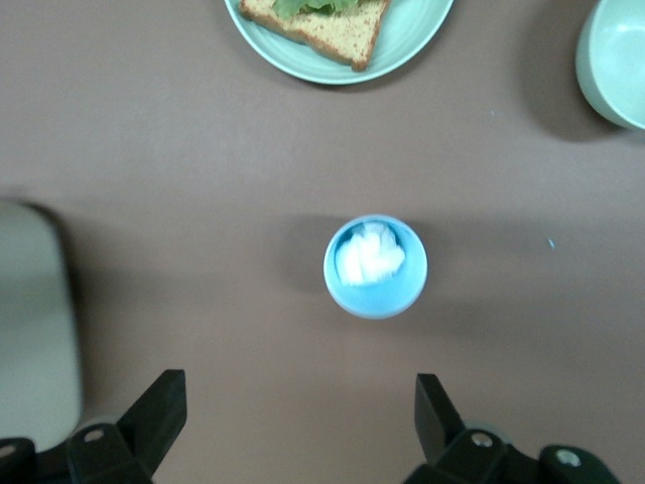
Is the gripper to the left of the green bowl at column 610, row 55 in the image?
Yes.
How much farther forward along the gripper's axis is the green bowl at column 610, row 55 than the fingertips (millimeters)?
178 mm.
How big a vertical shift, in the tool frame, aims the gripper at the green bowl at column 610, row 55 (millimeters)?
206 mm up.
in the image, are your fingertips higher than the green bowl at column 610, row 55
No.
